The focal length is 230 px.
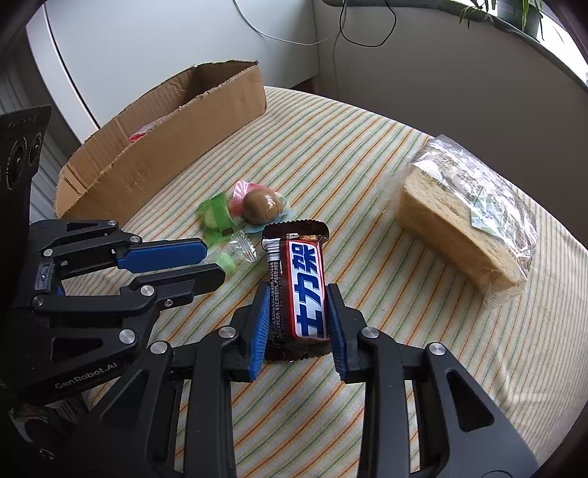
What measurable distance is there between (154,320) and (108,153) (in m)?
0.30

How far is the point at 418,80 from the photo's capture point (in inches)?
16.14

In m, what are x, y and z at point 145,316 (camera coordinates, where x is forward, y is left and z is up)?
(0.078, 0.066, -0.036)

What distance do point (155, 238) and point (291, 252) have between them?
0.12 m

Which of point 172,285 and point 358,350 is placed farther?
point 172,285

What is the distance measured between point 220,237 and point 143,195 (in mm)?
101

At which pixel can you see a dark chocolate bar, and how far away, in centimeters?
(303, 291), 11.0 centimeters

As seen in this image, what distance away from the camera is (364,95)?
1.813 feet

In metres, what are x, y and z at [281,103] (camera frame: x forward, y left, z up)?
(0.247, 0.017, 0.159)

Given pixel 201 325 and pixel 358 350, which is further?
pixel 201 325

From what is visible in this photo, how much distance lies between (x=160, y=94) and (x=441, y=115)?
61.5 centimetres

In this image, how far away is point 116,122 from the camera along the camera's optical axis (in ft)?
0.72

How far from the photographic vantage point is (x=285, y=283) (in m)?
0.11

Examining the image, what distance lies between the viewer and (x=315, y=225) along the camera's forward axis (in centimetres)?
13.4

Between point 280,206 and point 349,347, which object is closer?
point 349,347

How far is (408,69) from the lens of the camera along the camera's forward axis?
0.40m

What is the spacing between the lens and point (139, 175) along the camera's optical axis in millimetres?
160

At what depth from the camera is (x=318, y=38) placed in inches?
19.30
